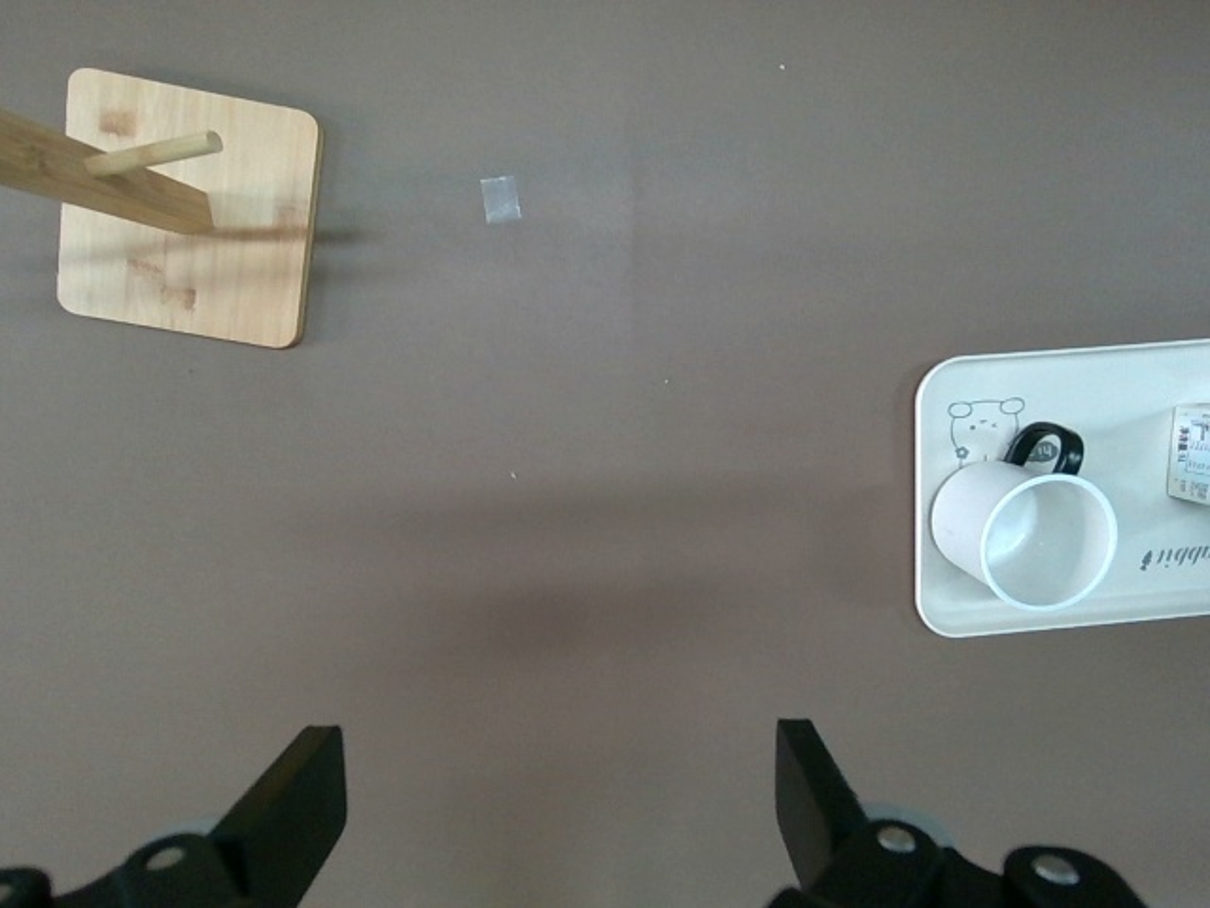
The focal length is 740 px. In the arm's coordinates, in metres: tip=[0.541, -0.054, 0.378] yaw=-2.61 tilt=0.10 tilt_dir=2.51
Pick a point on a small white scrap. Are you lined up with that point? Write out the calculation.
Small white scrap: at (501, 207)
Going straight down, the gripper lands at: (576, 455)
Offset right in the picture ≈ -0.047 m
Offset up in the picture ≈ 0.176 m
Picture right, in the arm's axes = (cos(yaw), sin(yaw)) = (cos(-2.61), sin(-2.61)) = (-0.862, -0.507)
Picture up, in the arm's axes = (-sin(yaw), cos(yaw)) = (0.507, -0.862)
Move = offset right · picture right + offset up · picture up = -0.047 · (-0.862, -0.507) + 0.176 · (0.507, -0.862) = (0.130, -0.128) m
Goal = tip + move = (0.541, -0.054) + (0.130, -0.128) = (0.671, -0.182) m
Length of the move = √(0.130² + (-0.128)²) = 0.182 m
Lined up (within 0.02 m)? 0.182 ≥ 0.02, so no
